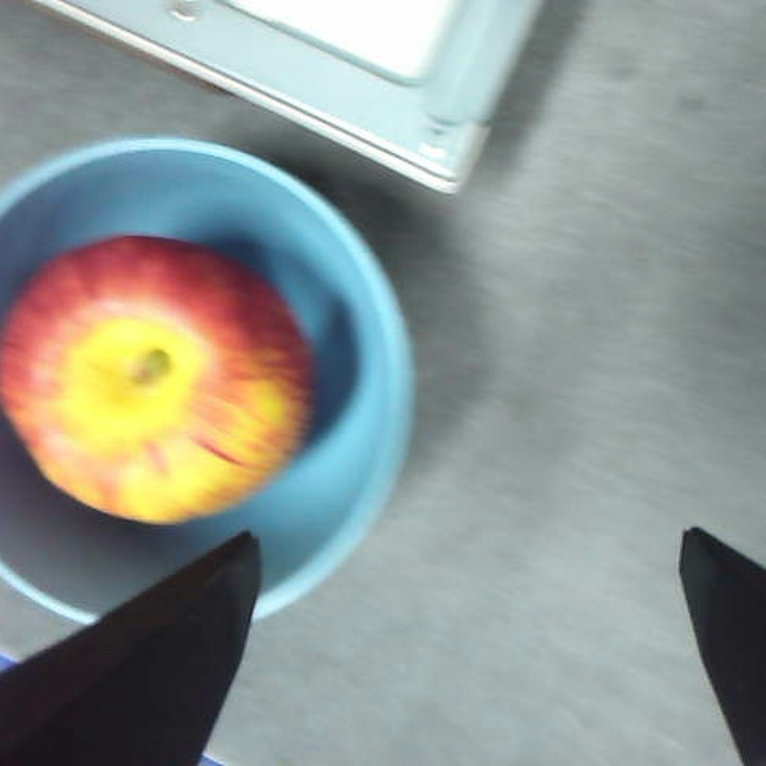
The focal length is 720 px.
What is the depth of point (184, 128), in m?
0.234
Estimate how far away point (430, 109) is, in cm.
19.0
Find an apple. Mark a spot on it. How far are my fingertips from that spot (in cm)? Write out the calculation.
Where the fingertips would meet: at (474, 553), depth: about 12.3 cm
Apple: at (153, 367), depth: about 16.8 cm
Ahead = object depth - fingertip depth = 16.8 - 12.3 = 4.5 cm
Right of the fingertips: about -7.4 cm
Down from the fingertips: about -3.3 cm
Straight-line distance = sqrt(ahead^2 + right^2 + down^2) = sqrt(4.5^2 + (-7.4)^2 + (-3.3)^2) = 9.3 cm
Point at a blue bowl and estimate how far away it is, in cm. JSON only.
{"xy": [78, 559], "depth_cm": 18.9}
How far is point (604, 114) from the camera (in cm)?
23.2
